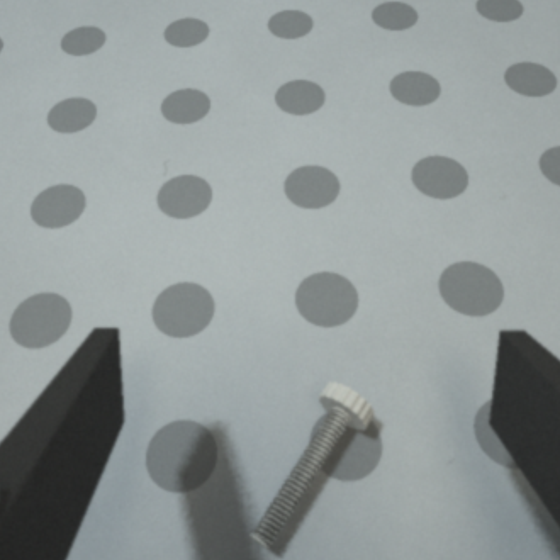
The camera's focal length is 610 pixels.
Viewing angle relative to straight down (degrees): 30 degrees
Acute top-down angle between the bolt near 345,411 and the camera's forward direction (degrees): 36 degrees
